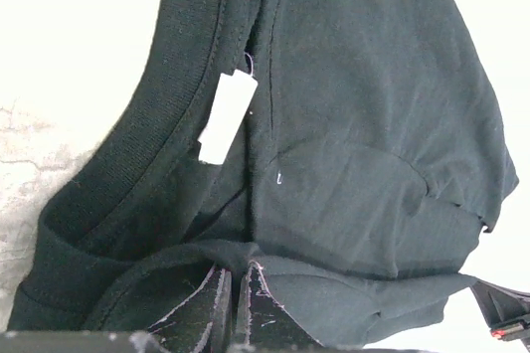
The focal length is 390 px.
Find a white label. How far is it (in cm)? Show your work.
Pixel: (236, 89)
Opposite edges: (210, 163), (242, 71)
Size in pixels = √((242 − 210)² + (163 − 71)²) = 97 px
True size ≈ 3.6 cm
Distance = focal length × true size ÷ size in pixels = 390 × 3.6 ÷ 97 = 14.5 cm
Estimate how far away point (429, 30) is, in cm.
22.2
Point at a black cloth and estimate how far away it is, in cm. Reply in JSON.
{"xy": [362, 180], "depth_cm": 26.5}
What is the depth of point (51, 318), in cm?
13.9
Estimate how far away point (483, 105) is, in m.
0.337
